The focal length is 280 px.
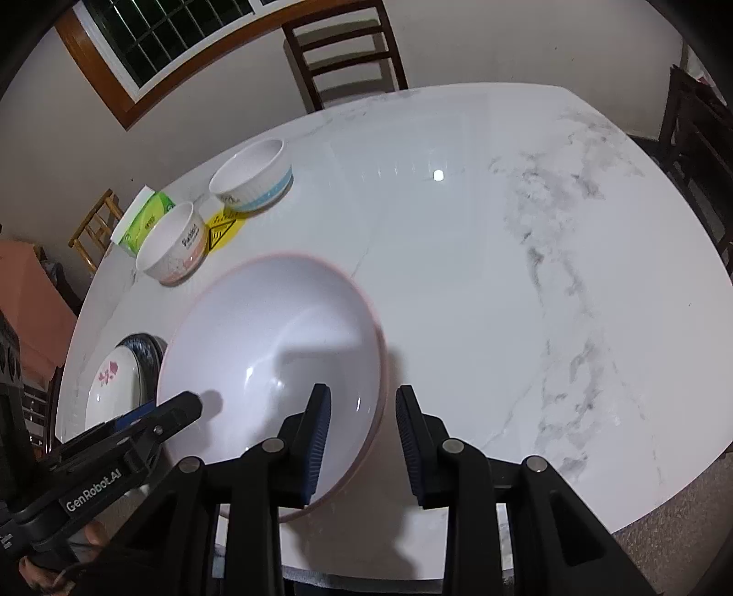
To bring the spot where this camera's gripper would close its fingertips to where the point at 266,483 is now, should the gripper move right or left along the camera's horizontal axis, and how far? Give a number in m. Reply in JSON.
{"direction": "left", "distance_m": 0.025}

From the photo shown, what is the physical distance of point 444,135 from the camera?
1.030ft

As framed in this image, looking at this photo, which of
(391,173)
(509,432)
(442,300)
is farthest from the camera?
(391,173)

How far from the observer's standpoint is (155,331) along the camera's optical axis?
299mm

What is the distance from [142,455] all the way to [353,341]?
131 millimetres

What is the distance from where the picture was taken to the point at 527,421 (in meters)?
0.15

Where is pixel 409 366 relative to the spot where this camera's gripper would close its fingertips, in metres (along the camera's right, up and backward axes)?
(0.032, 0.002, -0.064)

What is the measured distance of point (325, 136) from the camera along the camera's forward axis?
1.305 feet

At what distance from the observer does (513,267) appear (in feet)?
0.66

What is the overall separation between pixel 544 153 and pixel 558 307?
0.23m

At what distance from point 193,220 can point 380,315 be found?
0.847 feet

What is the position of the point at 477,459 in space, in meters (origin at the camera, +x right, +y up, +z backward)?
(0.033, -0.041, -0.068)

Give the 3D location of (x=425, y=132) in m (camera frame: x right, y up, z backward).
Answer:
(0.089, 0.259, -0.327)

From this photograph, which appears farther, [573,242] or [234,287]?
[573,242]

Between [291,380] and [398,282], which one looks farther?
[398,282]

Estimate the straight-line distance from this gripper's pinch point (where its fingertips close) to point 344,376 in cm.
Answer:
3.8

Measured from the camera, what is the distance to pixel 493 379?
171 mm

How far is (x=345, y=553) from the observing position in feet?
0.47

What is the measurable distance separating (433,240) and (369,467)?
7.45 inches

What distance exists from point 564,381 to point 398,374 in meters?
0.12

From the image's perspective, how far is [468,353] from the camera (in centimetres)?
18.5

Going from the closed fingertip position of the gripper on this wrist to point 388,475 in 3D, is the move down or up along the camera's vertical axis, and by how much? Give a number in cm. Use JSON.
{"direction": "down", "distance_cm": 6.7}

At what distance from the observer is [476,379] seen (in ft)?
0.57

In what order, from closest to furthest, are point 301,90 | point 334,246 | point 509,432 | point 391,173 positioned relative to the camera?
point 509,432 < point 334,246 < point 391,173 < point 301,90

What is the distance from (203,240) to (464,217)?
0.31m

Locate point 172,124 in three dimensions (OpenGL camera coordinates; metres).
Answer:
(-0.822, 0.837, -0.797)

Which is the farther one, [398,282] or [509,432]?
[398,282]
